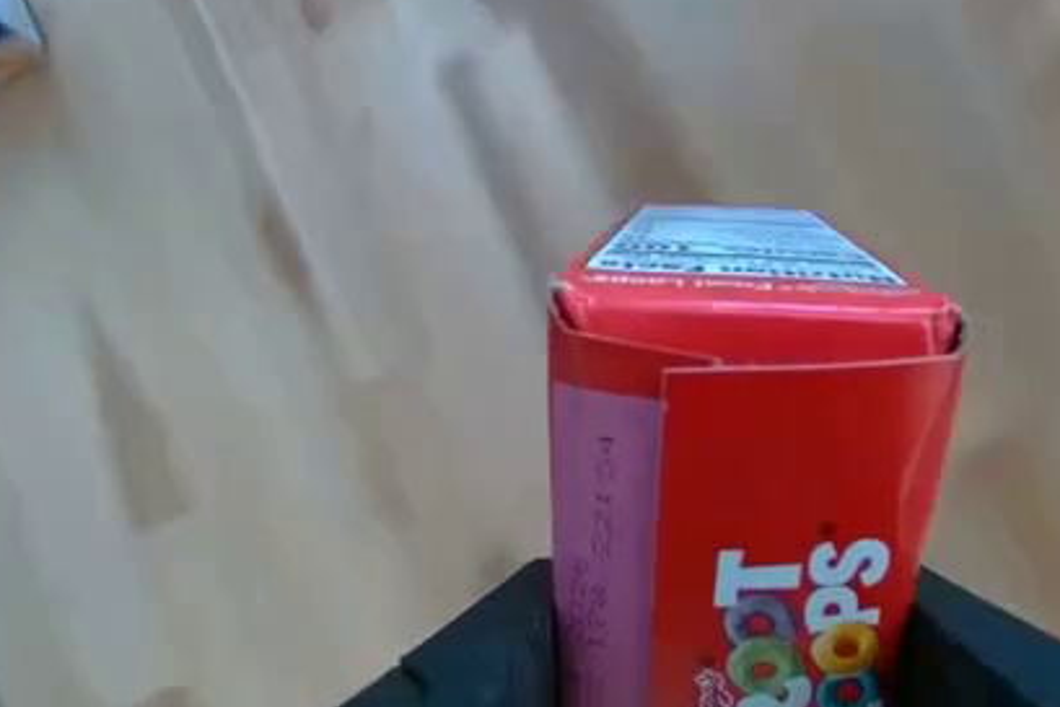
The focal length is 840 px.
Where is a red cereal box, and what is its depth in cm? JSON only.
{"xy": [760, 358], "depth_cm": 7.2}
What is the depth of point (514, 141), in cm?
36.8
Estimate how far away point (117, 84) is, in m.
0.388
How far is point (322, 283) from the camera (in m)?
0.376
